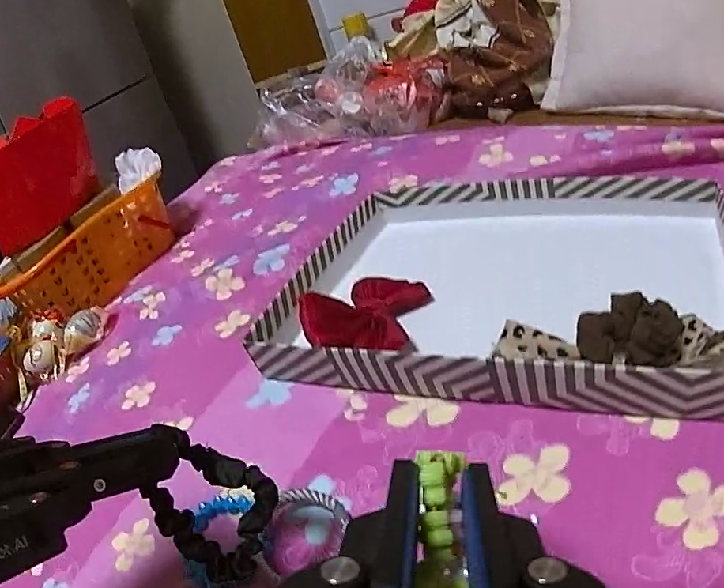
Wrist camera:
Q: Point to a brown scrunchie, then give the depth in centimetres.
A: x=644, y=329, 21.1 cm
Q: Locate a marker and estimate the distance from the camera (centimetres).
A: Can't see any marker.
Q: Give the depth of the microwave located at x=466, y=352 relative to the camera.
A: No microwave in view.
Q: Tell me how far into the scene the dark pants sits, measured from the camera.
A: Not in frame.
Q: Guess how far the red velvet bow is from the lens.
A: 34.0 cm.
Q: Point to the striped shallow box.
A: x=510, y=385
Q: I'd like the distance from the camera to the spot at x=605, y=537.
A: 17.1 cm.
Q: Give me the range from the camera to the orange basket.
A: 62.5 cm.
